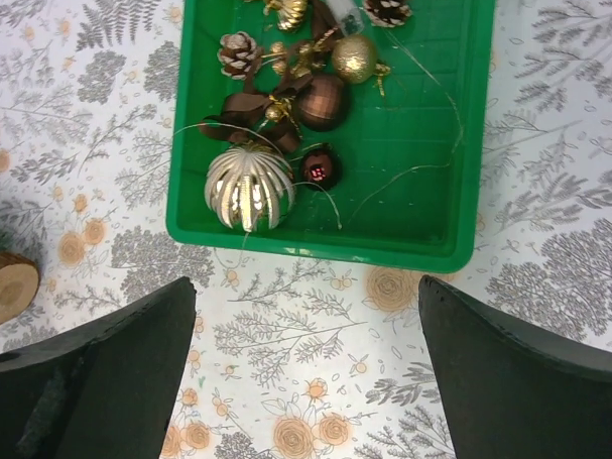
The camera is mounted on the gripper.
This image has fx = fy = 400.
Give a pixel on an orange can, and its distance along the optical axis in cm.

This photo doesn't show any orange can.

